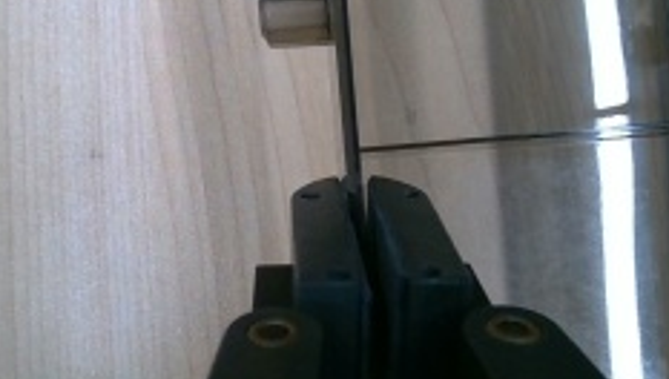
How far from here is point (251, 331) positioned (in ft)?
0.23

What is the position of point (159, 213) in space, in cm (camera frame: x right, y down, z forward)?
(-4.2, 0.6, 14.6)

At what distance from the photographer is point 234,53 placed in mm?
147

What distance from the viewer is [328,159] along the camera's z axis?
0.15m

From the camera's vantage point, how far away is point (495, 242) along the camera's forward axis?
0.15 meters

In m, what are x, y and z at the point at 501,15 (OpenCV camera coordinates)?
(0.040, -0.042, 0.153)

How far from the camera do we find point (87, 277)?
0.476 ft

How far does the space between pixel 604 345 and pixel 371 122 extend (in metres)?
0.08

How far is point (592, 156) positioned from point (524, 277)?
0.112 ft

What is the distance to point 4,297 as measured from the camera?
0.14 m

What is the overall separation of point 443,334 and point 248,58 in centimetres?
9.3

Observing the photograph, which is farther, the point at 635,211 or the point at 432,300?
the point at 635,211

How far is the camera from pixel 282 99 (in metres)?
0.15

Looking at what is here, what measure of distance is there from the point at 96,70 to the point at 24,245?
45mm

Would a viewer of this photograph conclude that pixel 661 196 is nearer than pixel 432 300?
No

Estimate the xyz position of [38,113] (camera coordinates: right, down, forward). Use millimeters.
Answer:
(-70, -18, 144)

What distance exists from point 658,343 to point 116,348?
132mm

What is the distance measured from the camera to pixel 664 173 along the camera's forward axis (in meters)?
0.16

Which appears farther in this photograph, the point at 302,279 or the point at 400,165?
the point at 400,165

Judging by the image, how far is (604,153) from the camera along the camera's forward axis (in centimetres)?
15.6
